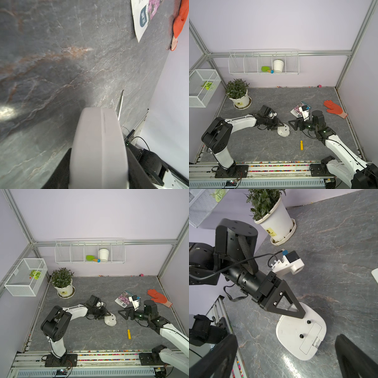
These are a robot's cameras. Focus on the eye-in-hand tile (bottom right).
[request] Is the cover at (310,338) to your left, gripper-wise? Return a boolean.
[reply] False
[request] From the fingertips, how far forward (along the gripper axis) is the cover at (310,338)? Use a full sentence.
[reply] The cover at (310,338) lies ahead of the gripper tips, along the gripper axis, by 8.0 centimeters.
